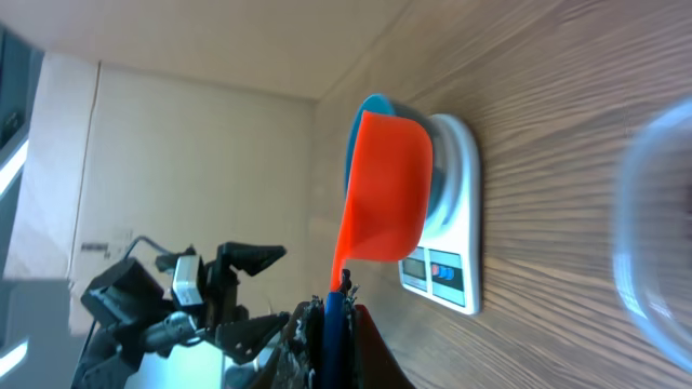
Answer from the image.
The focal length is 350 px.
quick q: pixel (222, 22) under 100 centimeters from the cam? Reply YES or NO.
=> YES
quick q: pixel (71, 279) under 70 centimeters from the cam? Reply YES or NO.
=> NO
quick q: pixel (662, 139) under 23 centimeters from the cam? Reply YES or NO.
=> YES
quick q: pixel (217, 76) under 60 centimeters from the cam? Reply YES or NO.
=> NO
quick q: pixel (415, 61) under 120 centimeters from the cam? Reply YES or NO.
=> YES
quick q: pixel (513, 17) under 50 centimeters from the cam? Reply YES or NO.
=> YES
